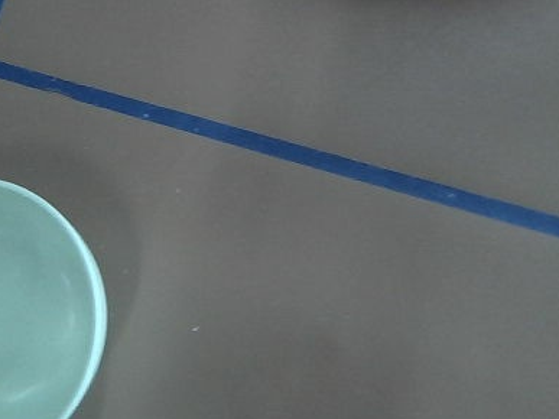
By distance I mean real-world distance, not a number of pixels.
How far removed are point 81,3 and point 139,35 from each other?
0.042 metres

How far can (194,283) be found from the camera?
1.161 feet

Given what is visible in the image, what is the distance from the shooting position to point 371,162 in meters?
0.353

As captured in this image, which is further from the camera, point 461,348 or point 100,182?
point 100,182

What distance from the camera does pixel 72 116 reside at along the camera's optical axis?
0.372 metres

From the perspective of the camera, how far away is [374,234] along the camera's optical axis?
0.348 m

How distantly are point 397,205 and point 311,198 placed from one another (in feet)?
0.147

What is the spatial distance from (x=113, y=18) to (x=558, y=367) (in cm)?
29.9

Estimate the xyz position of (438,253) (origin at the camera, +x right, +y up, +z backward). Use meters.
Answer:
(0.080, -0.022, -0.344)

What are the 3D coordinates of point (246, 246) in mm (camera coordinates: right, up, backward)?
(-18, -19, -353)

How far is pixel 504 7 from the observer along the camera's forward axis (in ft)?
1.173

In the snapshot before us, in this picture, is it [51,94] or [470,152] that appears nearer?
[470,152]

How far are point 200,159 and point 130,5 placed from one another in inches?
4.02

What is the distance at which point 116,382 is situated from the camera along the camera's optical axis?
0.351 metres

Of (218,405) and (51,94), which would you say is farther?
(51,94)

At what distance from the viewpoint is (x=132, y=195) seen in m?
0.363

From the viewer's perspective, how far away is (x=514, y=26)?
35.6 centimetres

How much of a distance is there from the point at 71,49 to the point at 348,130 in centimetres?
16.7

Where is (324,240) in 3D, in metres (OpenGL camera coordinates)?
(0.023, -0.016, -0.350)

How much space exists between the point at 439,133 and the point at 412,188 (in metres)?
0.033

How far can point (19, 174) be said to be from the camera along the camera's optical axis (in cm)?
37.1
